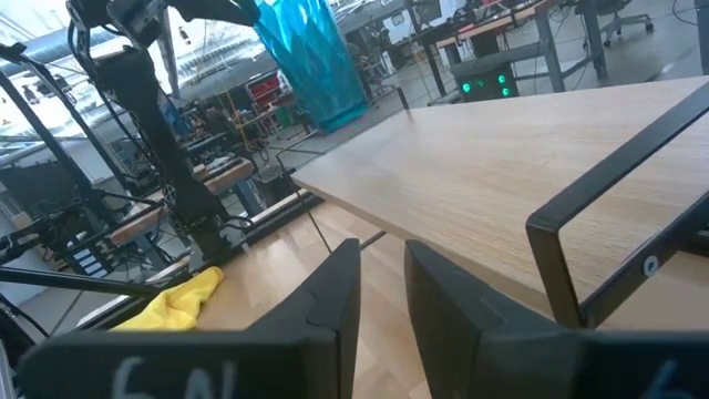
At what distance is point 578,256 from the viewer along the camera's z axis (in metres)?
0.136

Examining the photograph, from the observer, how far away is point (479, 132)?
30.5cm

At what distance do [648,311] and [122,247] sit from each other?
7.245 feet

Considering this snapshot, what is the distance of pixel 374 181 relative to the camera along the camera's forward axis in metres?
0.308

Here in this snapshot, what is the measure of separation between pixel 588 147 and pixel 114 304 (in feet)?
2.748

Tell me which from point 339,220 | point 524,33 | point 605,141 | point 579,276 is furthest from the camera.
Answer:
point 524,33

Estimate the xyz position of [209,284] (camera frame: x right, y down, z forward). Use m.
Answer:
(-0.255, 0.152, 0.638)

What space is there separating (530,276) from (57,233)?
7.388 ft

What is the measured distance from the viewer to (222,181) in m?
2.019

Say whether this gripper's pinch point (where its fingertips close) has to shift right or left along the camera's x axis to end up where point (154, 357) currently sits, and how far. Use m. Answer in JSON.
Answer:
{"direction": "left", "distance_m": 0.029}

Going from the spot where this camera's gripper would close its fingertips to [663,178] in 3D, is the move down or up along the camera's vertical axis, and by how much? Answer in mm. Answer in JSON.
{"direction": "up", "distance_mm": 27}

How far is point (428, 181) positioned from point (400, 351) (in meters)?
0.168

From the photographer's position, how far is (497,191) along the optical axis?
201mm

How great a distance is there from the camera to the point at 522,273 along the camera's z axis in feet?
0.446

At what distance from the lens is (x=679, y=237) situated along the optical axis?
0.133m

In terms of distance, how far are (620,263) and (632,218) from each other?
0.027m

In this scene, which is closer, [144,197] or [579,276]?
[579,276]

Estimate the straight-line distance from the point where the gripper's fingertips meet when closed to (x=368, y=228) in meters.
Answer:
0.483

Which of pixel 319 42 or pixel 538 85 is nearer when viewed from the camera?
pixel 319 42

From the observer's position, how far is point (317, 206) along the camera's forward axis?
801mm

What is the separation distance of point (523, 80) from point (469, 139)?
249.7 centimetres

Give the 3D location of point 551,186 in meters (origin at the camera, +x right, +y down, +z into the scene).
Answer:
(0.100, -0.006, 0.183)

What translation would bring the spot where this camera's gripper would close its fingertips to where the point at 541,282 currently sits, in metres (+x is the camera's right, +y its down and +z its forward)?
(0.056, 0.011, 0.018)

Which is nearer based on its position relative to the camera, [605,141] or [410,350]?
[605,141]

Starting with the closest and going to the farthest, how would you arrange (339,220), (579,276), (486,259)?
(579,276), (486,259), (339,220)

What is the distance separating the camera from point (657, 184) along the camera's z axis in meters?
0.154

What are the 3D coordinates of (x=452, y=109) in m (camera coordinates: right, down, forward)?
(0.114, -0.103, 0.419)
